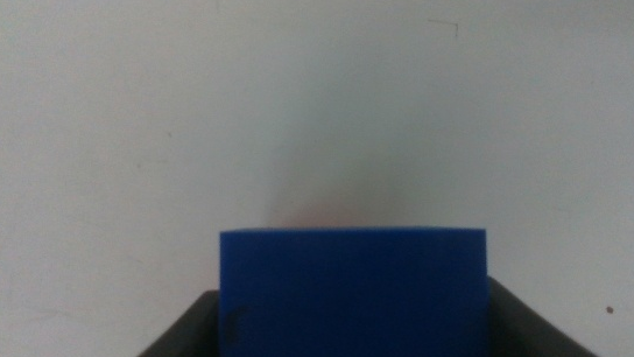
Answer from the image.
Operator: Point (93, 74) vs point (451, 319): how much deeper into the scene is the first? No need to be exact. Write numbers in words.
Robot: six inches
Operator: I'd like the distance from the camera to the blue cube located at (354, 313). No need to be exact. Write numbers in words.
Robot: four inches
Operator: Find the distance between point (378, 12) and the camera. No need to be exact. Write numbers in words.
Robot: ten inches
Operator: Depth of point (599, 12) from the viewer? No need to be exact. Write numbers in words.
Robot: ten inches
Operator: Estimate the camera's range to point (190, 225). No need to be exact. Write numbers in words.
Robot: ten inches
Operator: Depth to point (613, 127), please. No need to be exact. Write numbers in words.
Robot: ten inches
